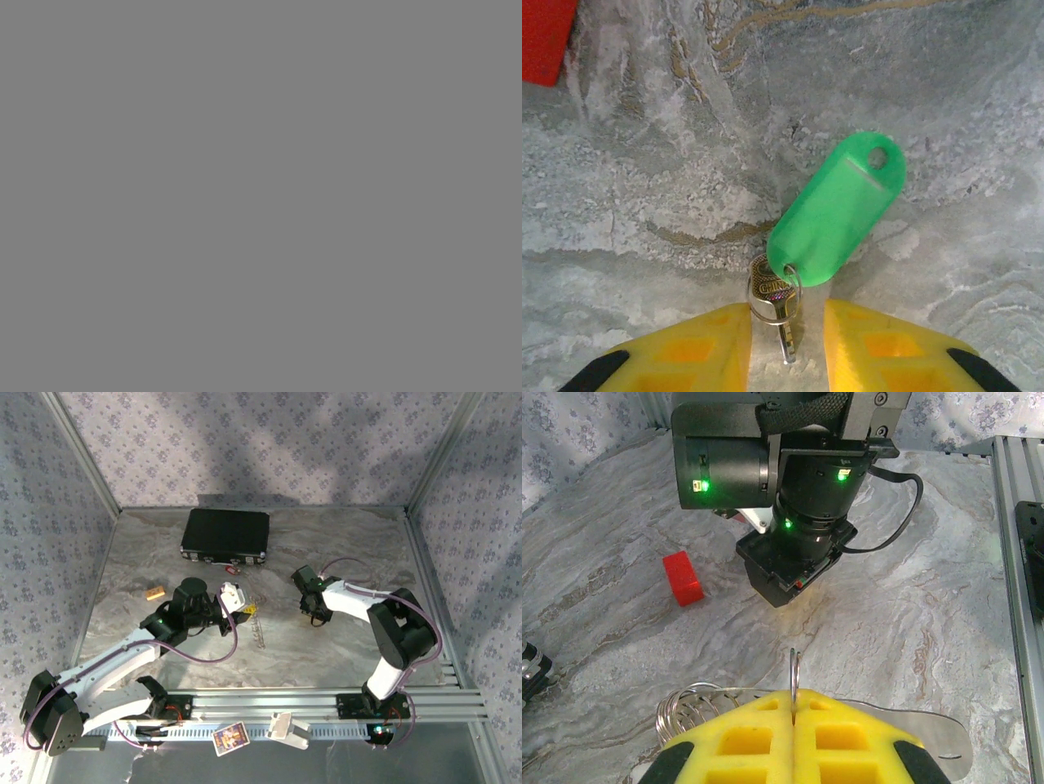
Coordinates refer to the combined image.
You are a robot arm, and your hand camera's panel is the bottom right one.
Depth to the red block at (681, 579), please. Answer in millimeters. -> The camera is 360 millimeters from the red block at (681, 579).
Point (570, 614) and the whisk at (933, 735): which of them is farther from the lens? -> It would be point (570, 614).
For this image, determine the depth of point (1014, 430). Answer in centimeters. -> 56.6 centimeters from the camera.
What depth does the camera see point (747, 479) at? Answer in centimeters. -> I'd say 18.8 centimeters.
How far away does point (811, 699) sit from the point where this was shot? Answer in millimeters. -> Estimated at 83 millimeters.
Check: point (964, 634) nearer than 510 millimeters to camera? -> Yes
